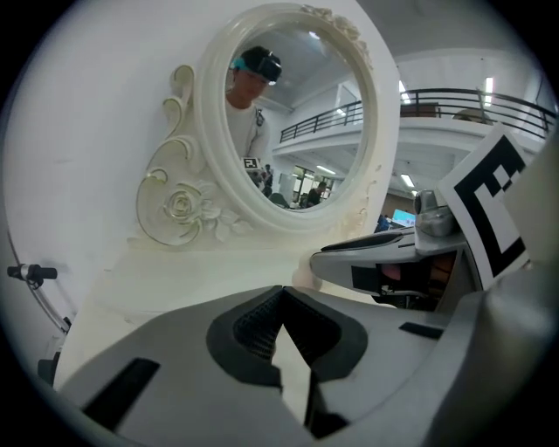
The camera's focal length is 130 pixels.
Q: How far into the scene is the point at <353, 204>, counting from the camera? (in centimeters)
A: Roughly 39.6 centimeters.
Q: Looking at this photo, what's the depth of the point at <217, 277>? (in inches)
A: Depth: 7.4 inches.
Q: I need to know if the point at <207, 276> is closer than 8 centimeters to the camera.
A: no
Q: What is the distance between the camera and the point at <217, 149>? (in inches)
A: 7.1 inches.
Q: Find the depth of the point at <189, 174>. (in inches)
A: Roughly 7.2 inches.
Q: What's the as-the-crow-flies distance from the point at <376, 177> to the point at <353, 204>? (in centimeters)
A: I get 16.3 centimeters.
